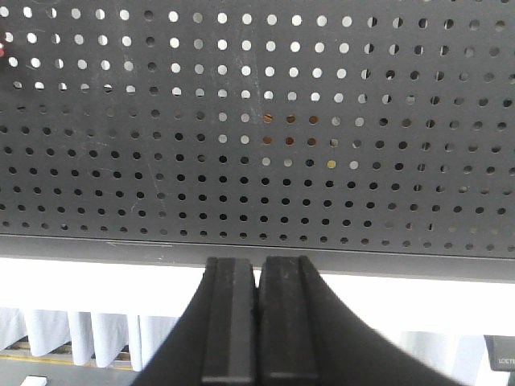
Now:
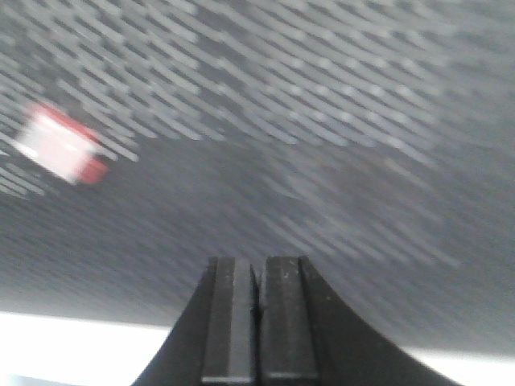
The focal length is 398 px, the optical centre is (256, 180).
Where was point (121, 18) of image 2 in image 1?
out of view
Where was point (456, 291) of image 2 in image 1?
[411, 211]
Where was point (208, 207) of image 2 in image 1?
[166, 131]
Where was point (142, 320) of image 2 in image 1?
[100, 258]
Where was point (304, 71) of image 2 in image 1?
out of view
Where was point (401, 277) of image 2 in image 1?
[359, 199]
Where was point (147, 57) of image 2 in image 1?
out of view
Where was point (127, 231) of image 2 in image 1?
[81, 160]
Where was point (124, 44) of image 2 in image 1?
out of view
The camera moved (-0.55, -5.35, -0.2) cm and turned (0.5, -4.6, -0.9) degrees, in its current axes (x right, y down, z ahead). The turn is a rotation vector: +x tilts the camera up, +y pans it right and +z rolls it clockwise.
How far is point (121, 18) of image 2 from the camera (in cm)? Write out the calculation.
In image 1: out of view, so can't triangulate
Estimated depth: about 25.5 cm
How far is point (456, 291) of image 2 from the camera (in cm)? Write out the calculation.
In image 1: (411, 211)
Lens distortion: small
Without the rotation = (411, 211) rotated by (-0.5, 4.6, 0.9) degrees = (449, 218)
Disparity in y = 218 - 291 = -73 px
Pixels from centre = 218 - 180 = 38 px
Depth = (focal length * move down - pixels from centre * move ahead) / disparity = (398 * (-5.35) - 38 * (-0.2)) / (-73) = (-2129.3 - (-7.6)) / (-73) = -2121.7 / (-73) = 29.1 cm
